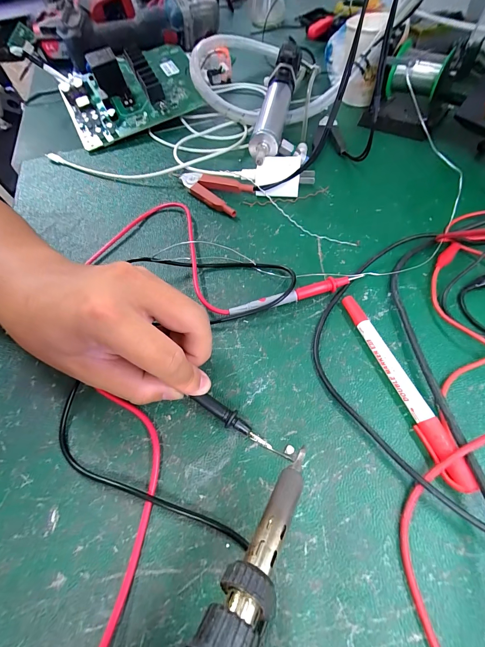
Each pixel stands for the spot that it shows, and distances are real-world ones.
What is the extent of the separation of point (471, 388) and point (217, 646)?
0.654 feet

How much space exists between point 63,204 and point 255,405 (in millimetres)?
317

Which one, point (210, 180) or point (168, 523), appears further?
point (210, 180)

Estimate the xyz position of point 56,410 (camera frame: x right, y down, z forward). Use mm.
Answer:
(-129, 61, 206)

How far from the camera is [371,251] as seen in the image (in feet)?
0.881

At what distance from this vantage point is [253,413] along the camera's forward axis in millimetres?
197

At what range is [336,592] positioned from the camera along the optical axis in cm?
14.7

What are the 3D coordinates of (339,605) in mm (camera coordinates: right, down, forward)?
(47, 138, 144)

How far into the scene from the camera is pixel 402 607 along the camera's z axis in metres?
0.142

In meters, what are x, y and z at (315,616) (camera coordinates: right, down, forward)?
(0.035, 0.141, 0.143)

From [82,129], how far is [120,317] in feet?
1.324

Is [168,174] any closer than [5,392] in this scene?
No

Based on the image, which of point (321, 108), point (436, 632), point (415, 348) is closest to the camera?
point (436, 632)

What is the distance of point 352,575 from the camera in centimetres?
15.0

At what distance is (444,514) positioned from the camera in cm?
16.1

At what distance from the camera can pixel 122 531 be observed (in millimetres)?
166

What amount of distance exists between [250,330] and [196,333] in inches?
2.54

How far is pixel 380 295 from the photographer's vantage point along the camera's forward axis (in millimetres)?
242

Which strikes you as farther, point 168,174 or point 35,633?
point 168,174

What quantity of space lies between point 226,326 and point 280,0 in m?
0.731

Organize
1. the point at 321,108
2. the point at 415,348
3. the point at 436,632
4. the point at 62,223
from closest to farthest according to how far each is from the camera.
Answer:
the point at 436,632 → the point at 415,348 → the point at 62,223 → the point at 321,108

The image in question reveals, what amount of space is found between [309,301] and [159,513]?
7.04 inches

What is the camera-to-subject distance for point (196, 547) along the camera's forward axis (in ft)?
0.527
